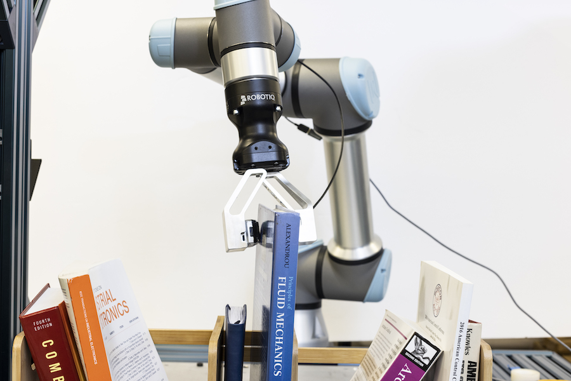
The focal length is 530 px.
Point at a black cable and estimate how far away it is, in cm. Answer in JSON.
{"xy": [342, 131], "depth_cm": 96.5}
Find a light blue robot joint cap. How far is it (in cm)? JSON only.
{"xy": [360, 86], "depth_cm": 108.2}
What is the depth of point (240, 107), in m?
0.737
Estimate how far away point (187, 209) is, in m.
1.506
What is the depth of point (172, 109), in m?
1.484
